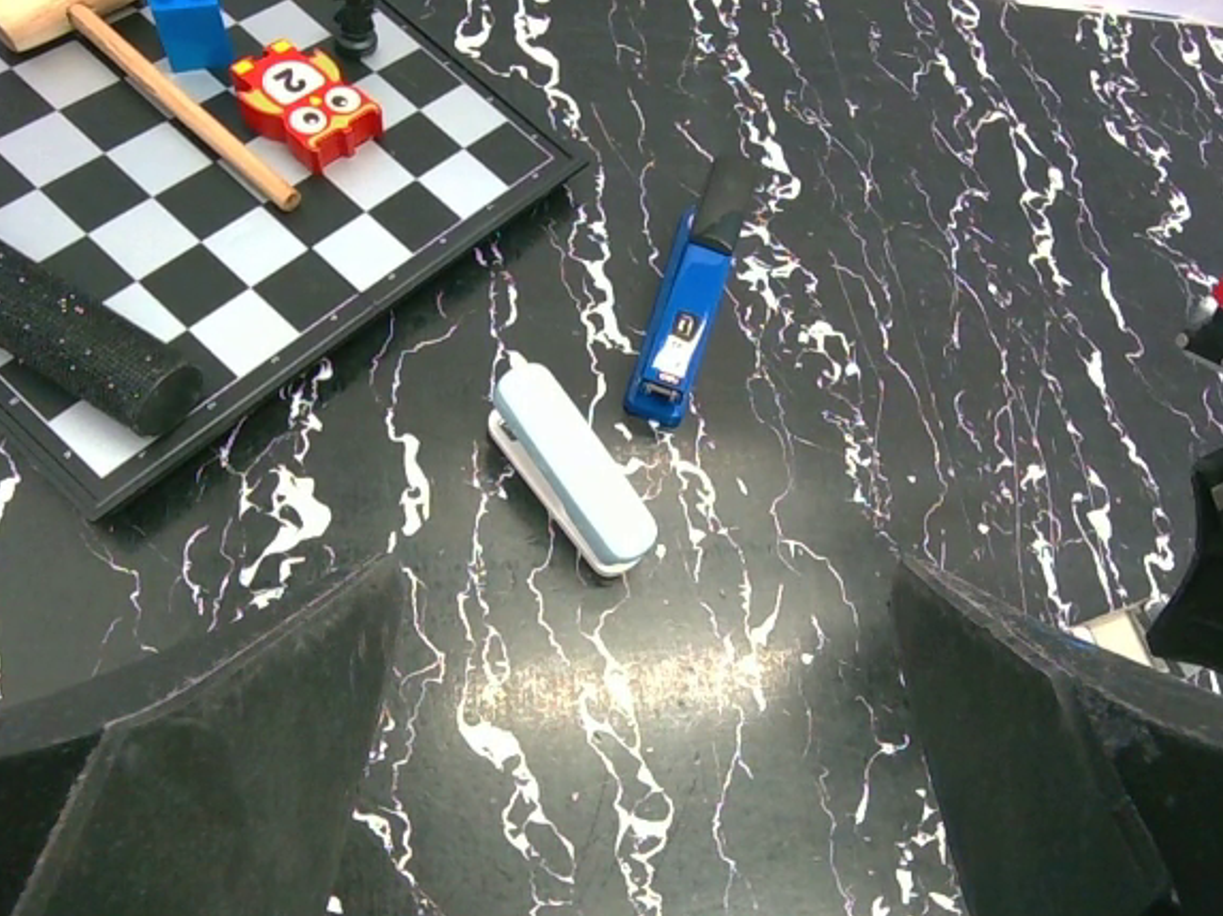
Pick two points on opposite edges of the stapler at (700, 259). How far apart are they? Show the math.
Actual size ≈ 15.3 cm
Opposite edges: (650, 419), (733, 155)
Size in pixels = √((733 - 650)² + (419 - 155)²) = 277 px
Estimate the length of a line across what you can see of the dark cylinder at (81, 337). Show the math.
Actual size ≈ 3.8 cm
Opposite edges: (53, 383), (102, 305)
Size in pixels = √((102 - 53)² + (383 - 305)²) = 92 px
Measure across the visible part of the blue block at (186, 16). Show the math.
Actual size ≈ 3.2 cm
Opposite edges: (157, 26), (218, 6)
Size in pixels = √((218 - 157)² + (26 - 6)²) = 64 px
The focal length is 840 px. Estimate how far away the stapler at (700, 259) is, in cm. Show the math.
Distance = focal length · actual size / size in pixels = 840 · 15.3 / 277 = 46.4 cm
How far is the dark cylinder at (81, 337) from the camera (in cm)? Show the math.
Distance = focal length · actual size / size in pixels = 840 · 3.8 / 92 = 34.7 cm
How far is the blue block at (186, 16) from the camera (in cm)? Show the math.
Distance = focal length · actual size / size in pixels = 840 · 3.2 / 64 = 42.0 cm
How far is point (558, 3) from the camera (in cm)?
56.0
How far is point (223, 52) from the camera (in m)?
0.445
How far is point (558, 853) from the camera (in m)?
0.358
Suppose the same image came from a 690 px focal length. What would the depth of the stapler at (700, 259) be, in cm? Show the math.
Distance = focal length · actual size / size in pixels = 690 · 15.3 / 277 = 38.1 cm
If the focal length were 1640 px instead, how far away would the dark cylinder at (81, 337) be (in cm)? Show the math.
Distance = focal length · actual size / size in pixels = 1640 · 3.8 / 92 = 67.7 cm
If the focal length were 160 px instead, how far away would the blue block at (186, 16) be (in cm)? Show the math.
Distance = focal length · actual size / size in pixels = 160 · 3.2 / 64 = 8.0 cm
